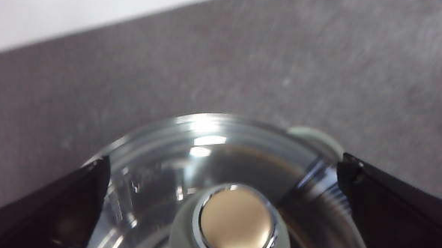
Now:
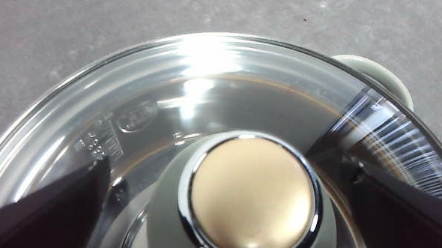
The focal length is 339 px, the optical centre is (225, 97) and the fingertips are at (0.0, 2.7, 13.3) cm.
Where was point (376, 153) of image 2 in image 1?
[331, 206]
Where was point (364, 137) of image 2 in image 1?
[321, 193]
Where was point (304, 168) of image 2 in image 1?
[268, 208]
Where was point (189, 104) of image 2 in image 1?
[189, 166]
